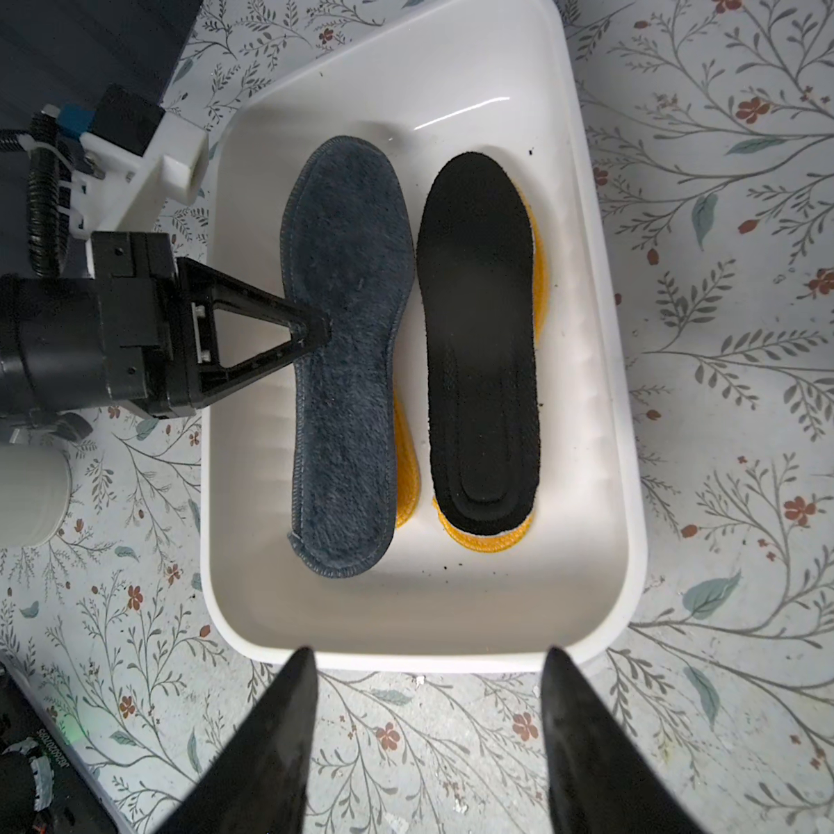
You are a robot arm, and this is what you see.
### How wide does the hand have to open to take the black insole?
~6.5 centimetres

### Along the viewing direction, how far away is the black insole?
~29.9 centimetres

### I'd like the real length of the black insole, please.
~22.9 centimetres

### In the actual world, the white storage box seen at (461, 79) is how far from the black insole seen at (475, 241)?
~9.8 centimetres

